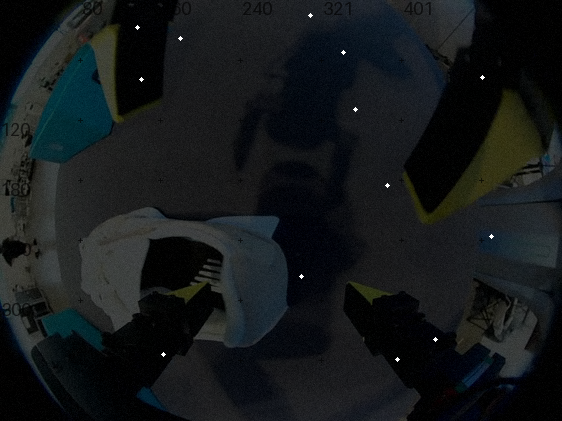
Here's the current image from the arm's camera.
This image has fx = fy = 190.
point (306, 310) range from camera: 185 mm
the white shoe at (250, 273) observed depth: 87 mm
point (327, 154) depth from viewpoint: 188 mm
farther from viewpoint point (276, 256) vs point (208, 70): point (208, 70)
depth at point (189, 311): 71 mm
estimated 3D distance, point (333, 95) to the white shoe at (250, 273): 219 mm
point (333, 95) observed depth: 188 mm
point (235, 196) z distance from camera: 190 mm
